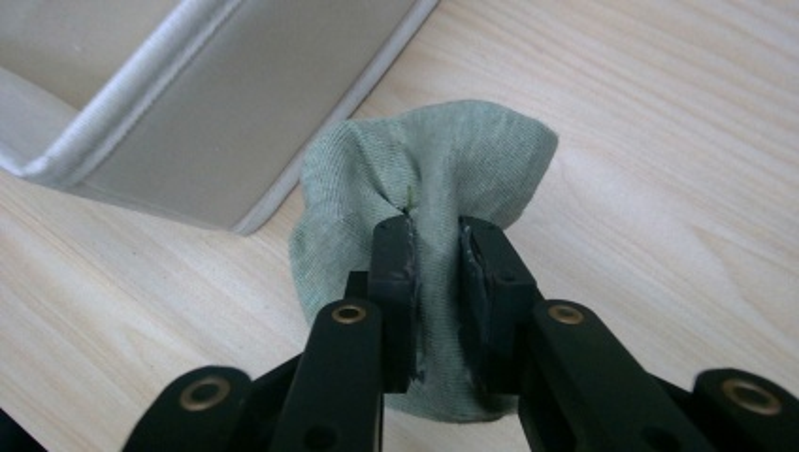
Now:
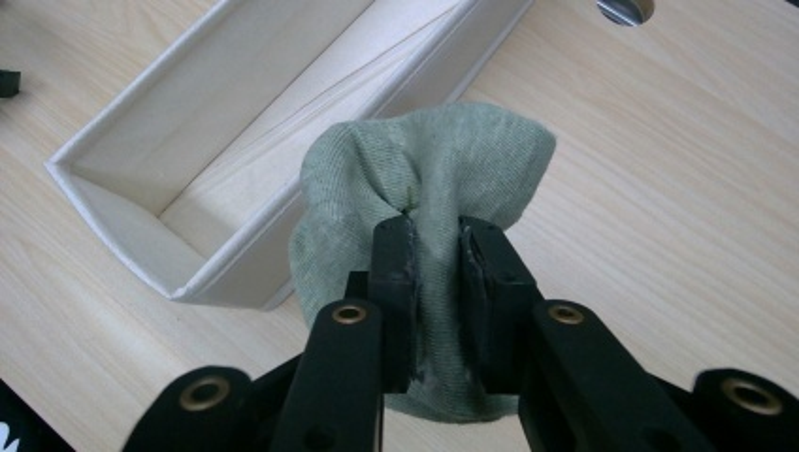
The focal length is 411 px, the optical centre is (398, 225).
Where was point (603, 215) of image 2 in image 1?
[721, 68]
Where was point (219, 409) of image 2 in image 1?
on the gripper
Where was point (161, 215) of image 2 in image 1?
hidden
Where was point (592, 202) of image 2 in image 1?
[702, 51]
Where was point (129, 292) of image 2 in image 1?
[71, 223]
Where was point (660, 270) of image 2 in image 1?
out of view
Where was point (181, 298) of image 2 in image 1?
[43, 176]
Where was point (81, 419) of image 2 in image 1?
[23, 384]
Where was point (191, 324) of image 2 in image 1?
[150, 258]
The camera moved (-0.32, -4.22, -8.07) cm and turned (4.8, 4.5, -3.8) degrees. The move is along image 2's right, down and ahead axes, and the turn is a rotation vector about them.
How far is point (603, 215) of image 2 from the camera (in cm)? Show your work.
Same point in image 1: (721, 68)
Lens distortion: small
Without the rotation = (721, 68) rotated by (-4.8, -4.5, 3.8) degrees = (672, 133)
Parallax in y = 133 − 215 = -82 px
Pixels from centre = 133 − 225 = -92 px
Depth = (focal length × move down − pixels from centre × move ahead) / parallax = (411 × (-4.22) − (-92) × (-8.07)) / (-82) = (-1734.42 − 742.44) / (-82) = -2476.86 / (-82) = 30.2 cm
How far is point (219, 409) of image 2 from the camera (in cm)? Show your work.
Same point in image 1: it moves with the camera, so can't triangulate
Estimated depth ≈ 5.4 cm
